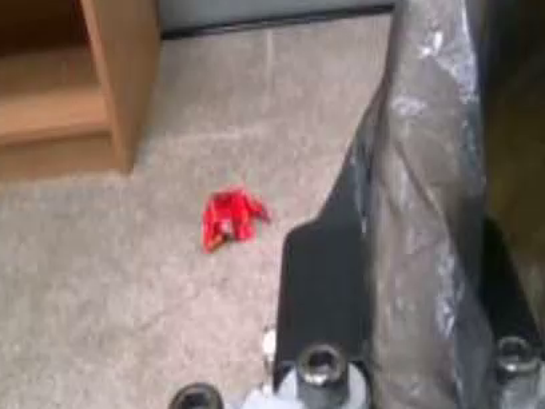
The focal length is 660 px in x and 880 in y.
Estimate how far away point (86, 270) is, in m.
0.825
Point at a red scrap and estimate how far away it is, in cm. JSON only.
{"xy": [230, 214], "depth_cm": 84.6}
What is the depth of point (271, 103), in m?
1.051
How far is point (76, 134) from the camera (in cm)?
93.6
